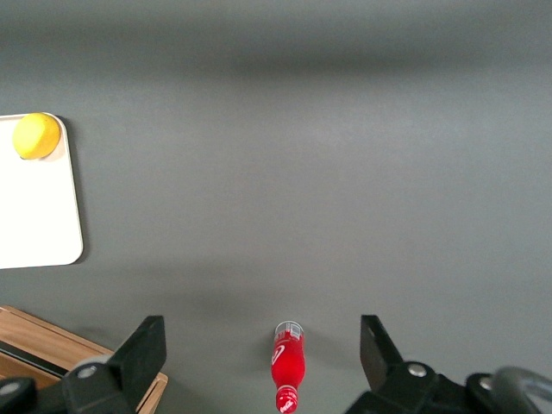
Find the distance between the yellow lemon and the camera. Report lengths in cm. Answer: 52.5
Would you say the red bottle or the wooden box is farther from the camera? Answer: wooden box
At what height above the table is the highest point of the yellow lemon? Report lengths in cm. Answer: 5.3
